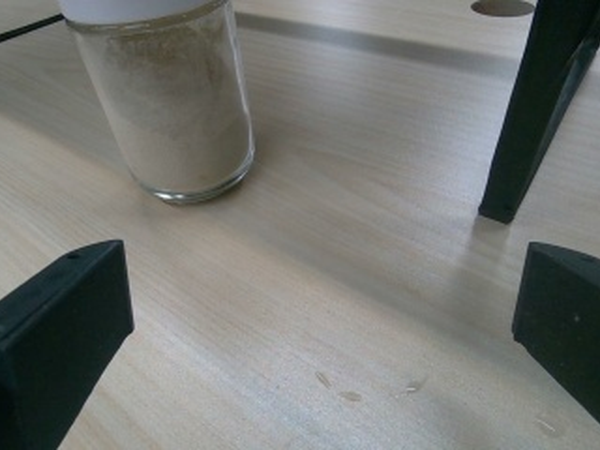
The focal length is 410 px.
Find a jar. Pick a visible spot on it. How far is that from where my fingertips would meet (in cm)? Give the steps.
Where the fingertips would meet: pixel (316, 256), depth ≈ 11.2 cm
Jar: pixel (156, 45), depth ≈ 12.7 cm
Ahead = object depth - fingertip depth = 12.7 - 11.2 = 1.5 cm
Right of the fingertips ≈ -4.9 cm
Down from the fingertips ≈ -6.5 cm
Distance = √(ahead² + right² + down²) = √(1.5² + (-4.9)² + (-6.5)²) = 8.3 cm
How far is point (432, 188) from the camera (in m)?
0.168
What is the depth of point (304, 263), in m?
0.146
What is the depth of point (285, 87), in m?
0.242
